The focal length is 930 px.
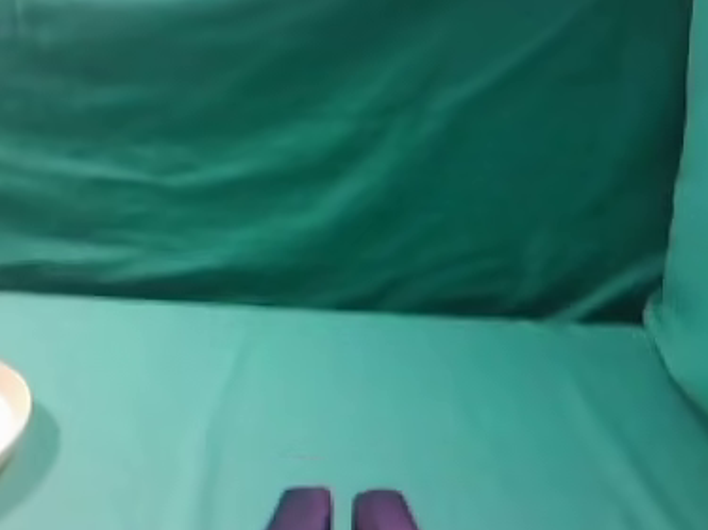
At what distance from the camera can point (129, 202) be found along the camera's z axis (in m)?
0.788

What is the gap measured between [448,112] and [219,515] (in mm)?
401

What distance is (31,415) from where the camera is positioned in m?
0.578

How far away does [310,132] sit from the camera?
2.505ft

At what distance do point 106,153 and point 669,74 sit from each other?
45.7 cm

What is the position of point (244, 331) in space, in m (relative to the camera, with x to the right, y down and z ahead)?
(-0.087, 0.052, 0.734)

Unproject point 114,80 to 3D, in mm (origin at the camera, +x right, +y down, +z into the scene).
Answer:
(-191, -147, 746)

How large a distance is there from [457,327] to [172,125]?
0.943 ft

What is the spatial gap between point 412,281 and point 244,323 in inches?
6.17

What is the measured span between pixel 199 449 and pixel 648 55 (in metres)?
0.464

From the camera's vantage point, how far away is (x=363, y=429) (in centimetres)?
58.9

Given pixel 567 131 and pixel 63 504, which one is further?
pixel 567 131

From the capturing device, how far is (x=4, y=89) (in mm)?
748

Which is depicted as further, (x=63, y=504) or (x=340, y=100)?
(x=340, y=100)

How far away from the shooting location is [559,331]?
0.779 metres

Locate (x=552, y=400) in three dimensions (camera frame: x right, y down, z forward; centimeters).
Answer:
(13.8, 9.5, 65.0)

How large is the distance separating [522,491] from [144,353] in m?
0.299

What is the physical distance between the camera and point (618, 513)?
51.5 cm

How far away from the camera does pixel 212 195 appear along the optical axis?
78.5 cm

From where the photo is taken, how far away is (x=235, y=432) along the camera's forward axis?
0.574m

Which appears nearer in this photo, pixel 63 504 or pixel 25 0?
pixel 63 504
